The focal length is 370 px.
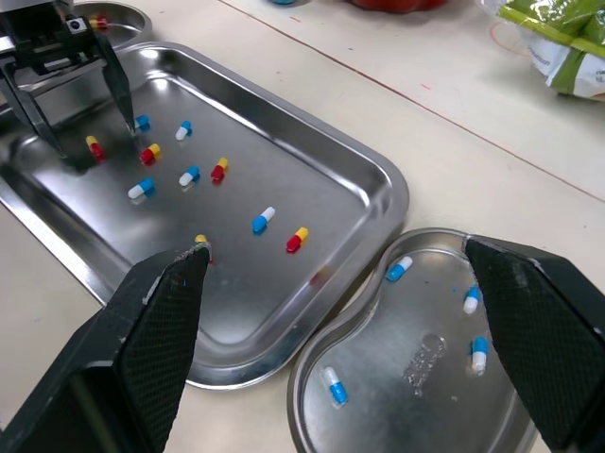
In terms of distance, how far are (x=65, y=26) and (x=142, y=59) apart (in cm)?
8.9

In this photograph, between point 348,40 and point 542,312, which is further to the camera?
point 348,40

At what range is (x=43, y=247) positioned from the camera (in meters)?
0.247

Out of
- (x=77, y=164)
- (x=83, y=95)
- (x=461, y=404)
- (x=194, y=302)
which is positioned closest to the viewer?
(x=194, y=302)

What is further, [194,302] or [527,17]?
[527,17]

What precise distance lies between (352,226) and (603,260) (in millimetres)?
185

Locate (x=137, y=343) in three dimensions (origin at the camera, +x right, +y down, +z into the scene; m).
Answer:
(-0.028, 0.020, 0.062)

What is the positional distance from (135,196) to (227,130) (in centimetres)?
10.0

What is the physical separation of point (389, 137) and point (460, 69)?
0.152 metres

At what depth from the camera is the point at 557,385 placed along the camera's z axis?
6.6 centimetres

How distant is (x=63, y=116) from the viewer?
320 mm

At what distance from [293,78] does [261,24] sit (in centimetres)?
11.6

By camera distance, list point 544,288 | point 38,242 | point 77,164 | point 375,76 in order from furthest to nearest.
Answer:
point 375,76, point 77,164, point 38,242, point 544,288

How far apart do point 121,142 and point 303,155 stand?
0.155 m

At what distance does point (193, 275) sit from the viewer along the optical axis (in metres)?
0.090

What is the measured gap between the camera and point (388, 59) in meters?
0.404

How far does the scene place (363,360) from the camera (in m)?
0.215

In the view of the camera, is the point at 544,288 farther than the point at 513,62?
No

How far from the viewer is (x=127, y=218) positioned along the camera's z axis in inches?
10.55

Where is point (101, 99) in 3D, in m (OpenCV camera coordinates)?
(-0.186, -0.118, 0.339)

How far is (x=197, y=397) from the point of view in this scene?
196 mm

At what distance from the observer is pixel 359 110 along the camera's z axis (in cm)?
34.9

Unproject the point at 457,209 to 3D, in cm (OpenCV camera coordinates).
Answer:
(11.9, -1.3, 28.4)
